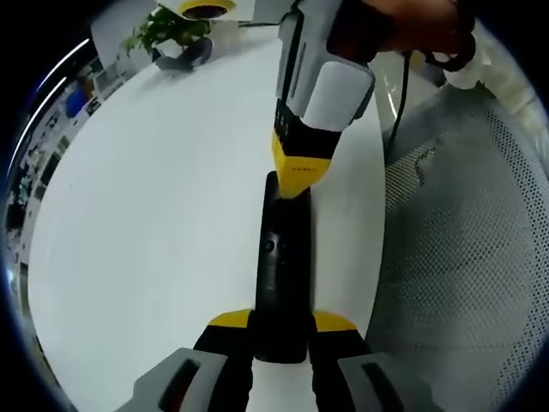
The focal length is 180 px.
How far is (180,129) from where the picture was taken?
0.205m

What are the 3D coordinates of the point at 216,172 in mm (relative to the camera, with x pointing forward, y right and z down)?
(172, -68, -48)

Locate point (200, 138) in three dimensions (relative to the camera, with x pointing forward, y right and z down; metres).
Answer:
(0.194, -0.104, -0.101)

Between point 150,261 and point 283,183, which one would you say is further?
point 150,261

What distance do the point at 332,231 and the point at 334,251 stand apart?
0.058 ft

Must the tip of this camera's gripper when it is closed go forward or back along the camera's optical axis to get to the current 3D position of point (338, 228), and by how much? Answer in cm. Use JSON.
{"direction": "forward", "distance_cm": 2.5}

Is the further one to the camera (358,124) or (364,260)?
(358,124)

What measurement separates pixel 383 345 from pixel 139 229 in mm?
260

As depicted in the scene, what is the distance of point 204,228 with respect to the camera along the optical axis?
0.492 ft

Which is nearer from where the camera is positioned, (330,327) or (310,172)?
(330,327)

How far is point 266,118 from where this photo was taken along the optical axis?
8.02 inches

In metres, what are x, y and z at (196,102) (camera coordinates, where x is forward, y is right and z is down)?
(0.232, -0.145, -0.196)

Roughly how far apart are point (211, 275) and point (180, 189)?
96mm

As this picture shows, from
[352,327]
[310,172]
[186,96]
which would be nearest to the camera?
[352,327]

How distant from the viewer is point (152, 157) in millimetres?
187

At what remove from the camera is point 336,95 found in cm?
5.4

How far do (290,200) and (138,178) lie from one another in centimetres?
19.8

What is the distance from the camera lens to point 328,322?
8.5cm

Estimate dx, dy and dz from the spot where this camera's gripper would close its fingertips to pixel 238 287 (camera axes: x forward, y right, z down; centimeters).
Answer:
(0.8, -3.2, 0.2)

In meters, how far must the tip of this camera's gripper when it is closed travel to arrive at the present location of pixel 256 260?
0.030

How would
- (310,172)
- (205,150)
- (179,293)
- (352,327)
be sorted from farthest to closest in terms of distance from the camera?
(205,150), (179,293), (310,172), (352,327)

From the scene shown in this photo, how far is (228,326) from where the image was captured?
7.6 cm

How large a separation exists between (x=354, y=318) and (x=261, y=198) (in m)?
0.130

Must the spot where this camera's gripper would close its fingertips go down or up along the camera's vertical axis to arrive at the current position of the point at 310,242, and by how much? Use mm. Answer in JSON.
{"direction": "up", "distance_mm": 33}

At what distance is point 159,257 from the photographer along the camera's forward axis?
0.139 meters

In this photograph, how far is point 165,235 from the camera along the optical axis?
147 mm

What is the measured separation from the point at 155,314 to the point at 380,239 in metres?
0.217
